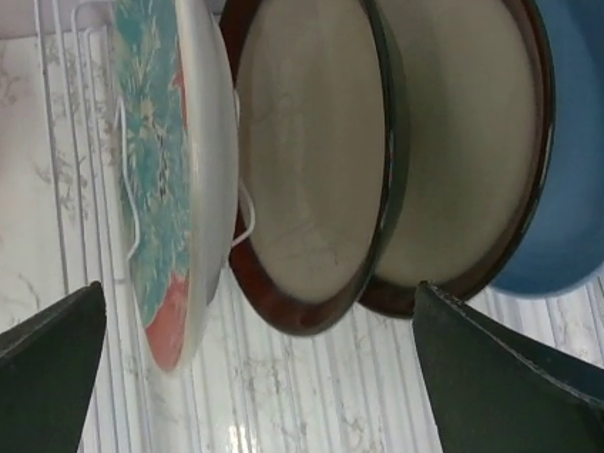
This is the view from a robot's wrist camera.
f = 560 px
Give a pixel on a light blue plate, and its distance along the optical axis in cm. 601,121, 27.4 centimeters
